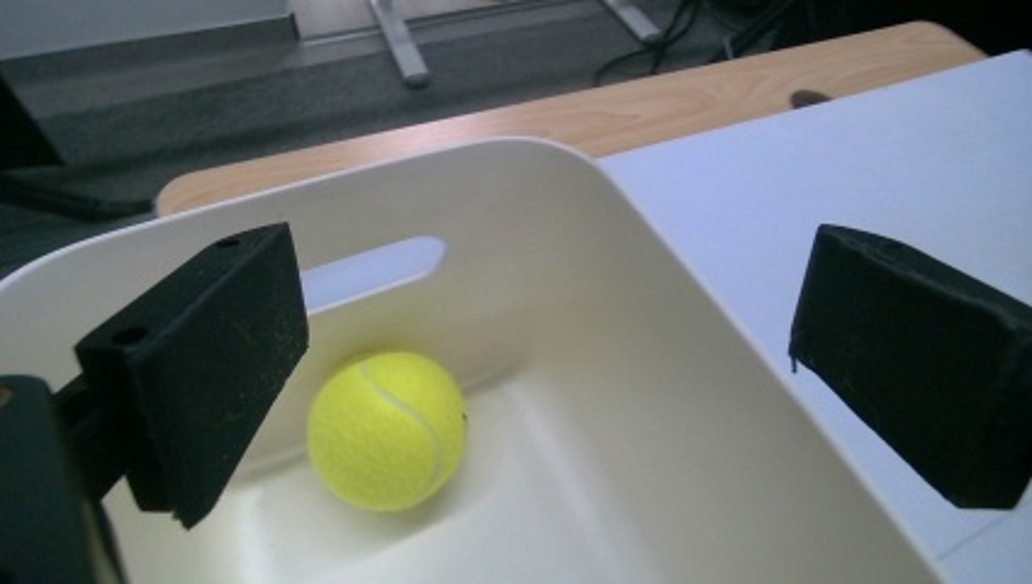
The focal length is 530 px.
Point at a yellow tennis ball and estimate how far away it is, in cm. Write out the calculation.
Location: (388, 429)
Edge pixels: (307, 431), (466, 431)
Size in pixels = 466 − 307 = 159 px
True size ≈ 6.6 cm
Depth = focal length × true size / size in pixels = 530 × 6.6 / 159 = 22.0 cm
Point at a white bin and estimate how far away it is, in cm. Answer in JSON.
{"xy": [682, 402], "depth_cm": 17.6}
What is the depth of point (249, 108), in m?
1.40
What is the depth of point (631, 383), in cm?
20.2
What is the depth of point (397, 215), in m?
0.19
